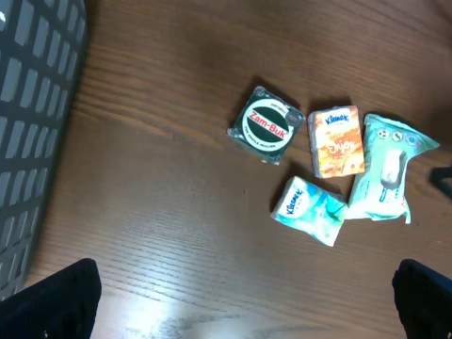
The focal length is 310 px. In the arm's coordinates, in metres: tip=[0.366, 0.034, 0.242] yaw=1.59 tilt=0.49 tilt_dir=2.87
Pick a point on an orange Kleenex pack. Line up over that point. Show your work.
Orange Kleenex pack: at (334, 132)
Where the gripper would land: (208, 203)
Error right in the image ~ 0.133 m
Error up in the image ~ 0.078 m
Image right, in the arm's axes = (cos(yaw), sin(yaw)) = (cos(1.59), sin(1.59)) = (-0.019, 1.000)
Image up, in the arm's axes = (-sin(yaw), cos(yaw)) = (-1.000, -0.019)
Move = error right * image right + error up * image up = 0.133 * (-0.019, 1.000) + 0.078 * (-1.000, -0.019) = (-0.081, 0.132) m
Goal = tip + move = (0.366, 0.034) + (-0.081, 0.132) = (0.285, 0.166) m
Length of the move = sqrt((-0.081)**2 + 0.132**2) = 0.155 m
Lined up before moving (within 0.02 m)? 0.155 >= 0.02, so no
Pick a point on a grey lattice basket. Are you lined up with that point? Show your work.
Grey lattice basket: at (14, 40)
Where the gripper would land: (208, 203)
Error right in the image ~ -0.121 m
Error up in the image ~ 0.110 m
Image right, in the arm's axes = (cos(yaw), sin(yaw)) = (cos(1.59), sin(1.59)) = (-0.019, 1.000)
Image up, in the arm's axes = (-sin(yaw), cos(yaw)) = (-1.000, -0.019)
Move = error right * image right + error up * image up = -0.121 * (-0.019, 1.000) + 0.110 * (-1.000, -0.019) = (-0.108, -0.123) m
Goal = tip + move = (0.366, 0.034) + (-0.108, -0.123) = (0.258, -0.089) m
Length of the move = sqrt((-0.108)**2 + (-0.123)**2) = 0.164 m
Lined up (within 0.02 m)? 0.164 >= 0.02, so no
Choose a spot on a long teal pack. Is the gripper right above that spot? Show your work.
Long teal pack: at (395, 142)
Where the gripper would land: (208, 203)
Error right in the image ~ 0.202 m
Error up in the image ~ 0.068 m
Image right, in the arm's axes = (cos(yaw), sin(yaw)) = (cos(1.59), sin(1.59)) = (-0.019, 1.000)
Image up, in the arm's axes = (-sin(yaw), cos(yaw)) = (-1.000, -0.019)
Move = error right * image right + error up * image up = 0.202 * (-0.019, 1.000) + 0.068 * (-1.000, -0.019) = (-0.072, 0.201) m
Goal = tip + move = (0.366, 0.034) + (-0.072, 0.201) = (0.294, 0.235) m
Length of the move = sqrt((-0.072)**2 + 0.201**2) = 0.214 m
Lined up (within 0.02 m)? 0.214 >= 0.02, so no
